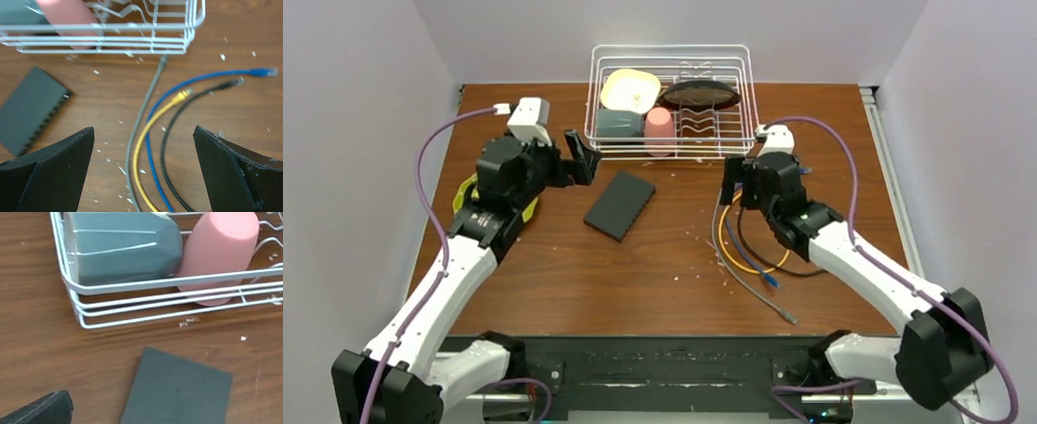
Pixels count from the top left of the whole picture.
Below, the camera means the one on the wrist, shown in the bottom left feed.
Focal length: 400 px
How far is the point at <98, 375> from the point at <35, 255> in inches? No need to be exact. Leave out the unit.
6
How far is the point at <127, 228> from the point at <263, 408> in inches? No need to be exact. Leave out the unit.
10
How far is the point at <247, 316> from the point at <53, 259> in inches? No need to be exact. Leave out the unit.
9
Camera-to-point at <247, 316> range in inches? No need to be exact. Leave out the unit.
19
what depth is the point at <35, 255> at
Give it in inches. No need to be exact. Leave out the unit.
19
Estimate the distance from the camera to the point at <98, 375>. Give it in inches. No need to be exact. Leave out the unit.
17
